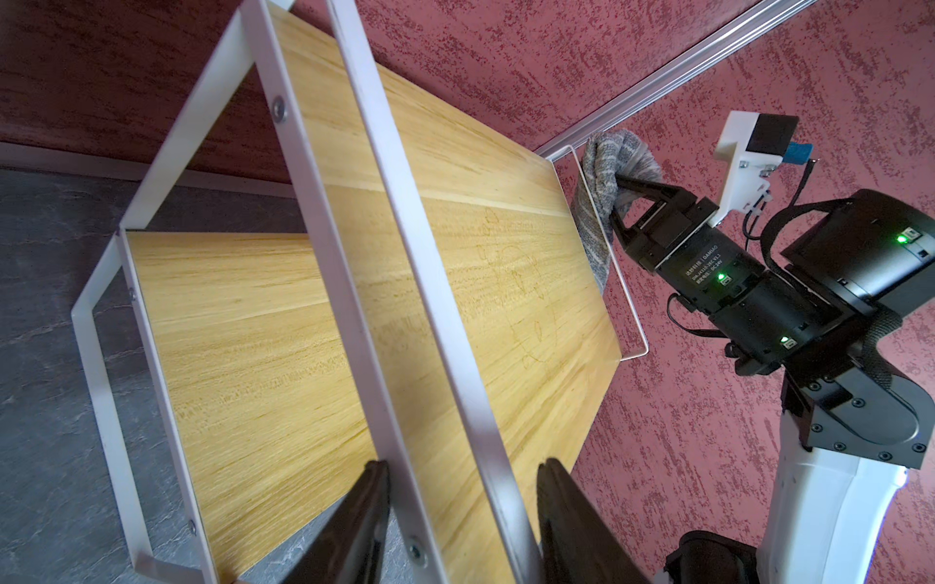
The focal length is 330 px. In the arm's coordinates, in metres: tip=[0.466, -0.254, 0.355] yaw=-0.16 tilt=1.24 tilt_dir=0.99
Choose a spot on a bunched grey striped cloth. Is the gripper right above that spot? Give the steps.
Bunched grey striped cloth: at (601, 167)
Where the gripper would land: (445, 477)
Error right in the image ≈ 0.161 m
Error up in the image ≈ 0.255 m
Image right, in the arm's axes = (cos(yaw), sin(yaw)) = (cos(-0.16), sin(-0.16)) = (0.987, -0.159)
Image up, in the arm's axes = (-sin(yaw), cos(yaw)) = (0.159, 0.987)
Move = error right * image right + error up * image up = 0.161 * (0.987, -0.159) + 0.255 * (0.159, 0.987) = (0.199, 0.226) m
Goal = tip + move = (0.466, -0.254) + (0.199, 0.226) = (0.665, -0.028) m
Distance to move = sqrt(0.199^2 + 0.226^2) = 0.301 m
Lined up (within 0.02 m)? 0.301 >= 0.02, so no
